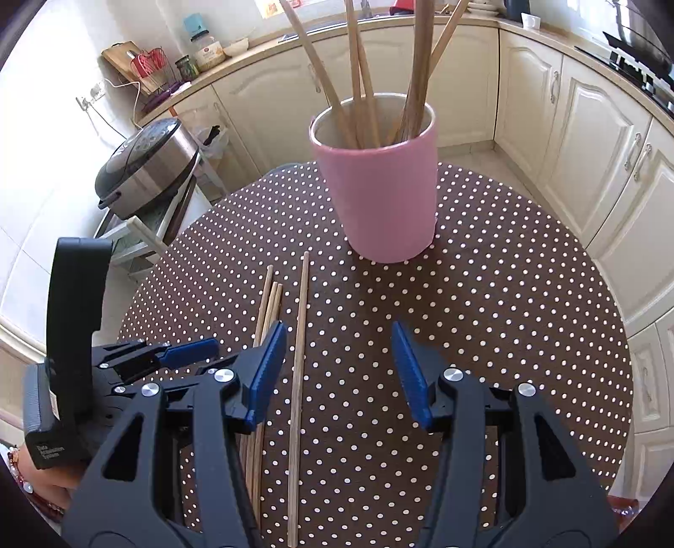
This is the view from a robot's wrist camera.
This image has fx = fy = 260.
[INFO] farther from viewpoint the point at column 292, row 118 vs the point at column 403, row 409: the point at column 292, row 118
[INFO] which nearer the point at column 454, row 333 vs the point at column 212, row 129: the point at column 454, row 333
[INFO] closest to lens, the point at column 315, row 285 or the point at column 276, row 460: the point at column 276, row 460
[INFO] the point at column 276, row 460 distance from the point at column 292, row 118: 45.4 in
